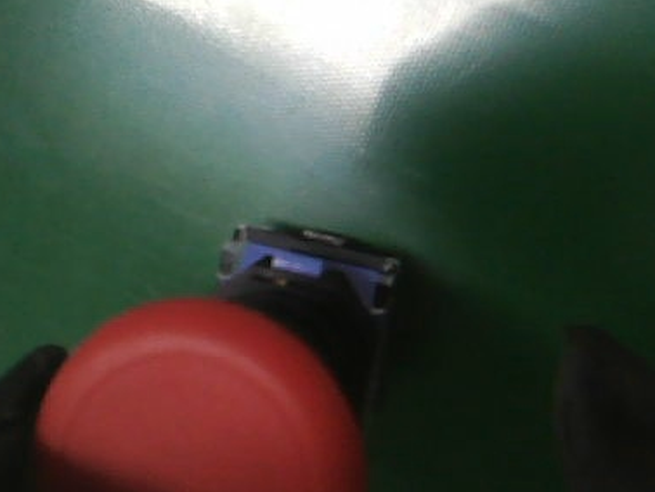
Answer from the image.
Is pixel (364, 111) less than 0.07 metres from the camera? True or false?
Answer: False.
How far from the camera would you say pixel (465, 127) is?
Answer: 0.159 metres.
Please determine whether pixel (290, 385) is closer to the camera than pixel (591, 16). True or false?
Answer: True.
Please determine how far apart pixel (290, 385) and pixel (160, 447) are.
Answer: 0.014 metres.
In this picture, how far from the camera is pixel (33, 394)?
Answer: 0.101 metres.
